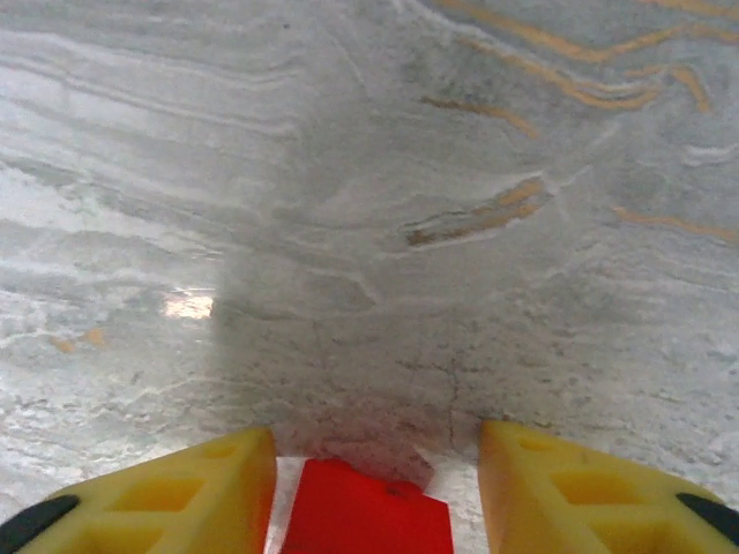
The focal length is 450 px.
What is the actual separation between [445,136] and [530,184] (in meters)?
0.02

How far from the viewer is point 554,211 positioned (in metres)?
0.07

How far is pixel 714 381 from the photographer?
8.4cm

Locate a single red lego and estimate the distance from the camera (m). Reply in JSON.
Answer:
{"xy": [367, 514], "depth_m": 0.089}

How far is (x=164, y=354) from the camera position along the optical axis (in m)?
0.09

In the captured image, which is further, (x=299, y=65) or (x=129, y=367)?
(x=129, y=367)

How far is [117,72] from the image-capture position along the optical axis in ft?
0.23

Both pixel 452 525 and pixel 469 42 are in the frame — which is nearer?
pixel 469 42

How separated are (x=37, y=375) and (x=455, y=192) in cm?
9.3

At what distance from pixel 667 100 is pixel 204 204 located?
0.07m

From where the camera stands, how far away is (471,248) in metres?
0.08

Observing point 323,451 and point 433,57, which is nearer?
point 433,57

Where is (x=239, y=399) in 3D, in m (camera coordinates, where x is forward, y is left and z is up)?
(0.093, 0.027, -0.025)

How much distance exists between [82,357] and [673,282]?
0.11m

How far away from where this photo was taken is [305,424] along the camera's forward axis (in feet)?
0.31

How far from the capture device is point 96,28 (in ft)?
0.22

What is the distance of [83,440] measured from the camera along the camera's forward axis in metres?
0.10

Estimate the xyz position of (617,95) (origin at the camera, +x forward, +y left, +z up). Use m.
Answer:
(0.066, -0.037, 0.027)
